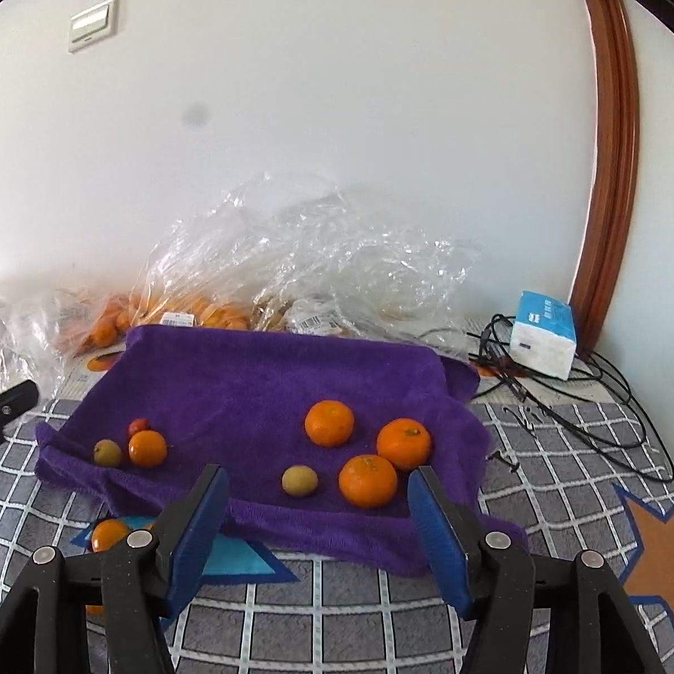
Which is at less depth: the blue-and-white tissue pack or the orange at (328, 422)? the orange
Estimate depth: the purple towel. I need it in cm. about 33.2 cm
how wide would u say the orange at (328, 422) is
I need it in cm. about 4.0 cm
